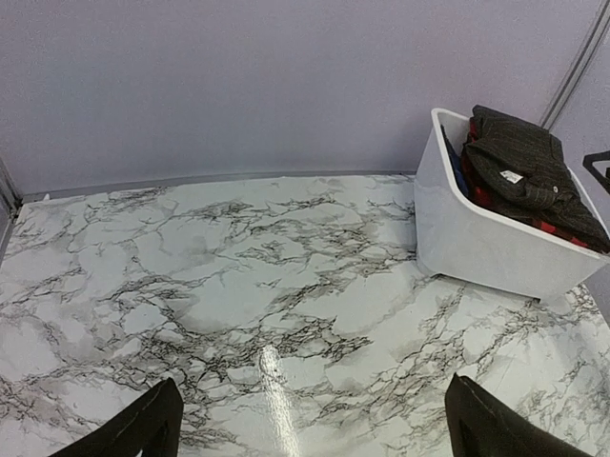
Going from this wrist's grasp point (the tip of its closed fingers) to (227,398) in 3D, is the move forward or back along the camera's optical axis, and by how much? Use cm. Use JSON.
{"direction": "forward", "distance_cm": 22.4}

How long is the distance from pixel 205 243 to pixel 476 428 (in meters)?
0.428

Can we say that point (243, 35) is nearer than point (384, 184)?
Yes

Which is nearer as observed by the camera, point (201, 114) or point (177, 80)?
point (177, 80)

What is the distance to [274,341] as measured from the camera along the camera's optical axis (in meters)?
0.373

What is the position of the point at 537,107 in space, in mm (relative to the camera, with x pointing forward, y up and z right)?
(605, 310, 548)

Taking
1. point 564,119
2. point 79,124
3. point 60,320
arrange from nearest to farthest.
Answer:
point 60,320, point 79,124, point 564,119

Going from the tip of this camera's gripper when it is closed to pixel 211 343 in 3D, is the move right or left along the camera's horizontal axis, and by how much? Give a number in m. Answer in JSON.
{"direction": "left", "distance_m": 0.120}

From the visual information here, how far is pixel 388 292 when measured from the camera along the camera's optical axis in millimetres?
447

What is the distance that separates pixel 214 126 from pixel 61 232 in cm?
30.8

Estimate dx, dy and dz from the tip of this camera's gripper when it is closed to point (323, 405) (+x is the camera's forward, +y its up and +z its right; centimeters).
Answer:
(23.8, -14.0, 1.3)

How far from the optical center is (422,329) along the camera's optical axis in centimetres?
41.5

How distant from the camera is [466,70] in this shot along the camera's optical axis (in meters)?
0.503

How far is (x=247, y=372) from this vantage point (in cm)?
34.2

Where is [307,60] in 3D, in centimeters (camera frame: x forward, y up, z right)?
(43.7, 26.3, -0.6)

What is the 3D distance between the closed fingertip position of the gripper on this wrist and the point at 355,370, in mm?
298

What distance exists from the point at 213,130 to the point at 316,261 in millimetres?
269

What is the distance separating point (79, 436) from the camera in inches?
9.60

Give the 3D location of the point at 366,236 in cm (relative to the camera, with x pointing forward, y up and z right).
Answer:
(51.0, -0.3, 8.9)

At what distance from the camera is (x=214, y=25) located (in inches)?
14.16

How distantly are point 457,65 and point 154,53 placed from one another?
503 mm

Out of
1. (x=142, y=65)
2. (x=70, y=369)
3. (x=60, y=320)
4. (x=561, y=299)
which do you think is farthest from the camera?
(x=561, y=299)

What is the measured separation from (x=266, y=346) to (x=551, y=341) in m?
0.475

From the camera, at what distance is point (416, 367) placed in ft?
1.238

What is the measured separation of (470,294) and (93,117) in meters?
0.662

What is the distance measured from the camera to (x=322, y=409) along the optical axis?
326mm

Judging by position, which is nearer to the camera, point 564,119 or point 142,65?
point 142,65
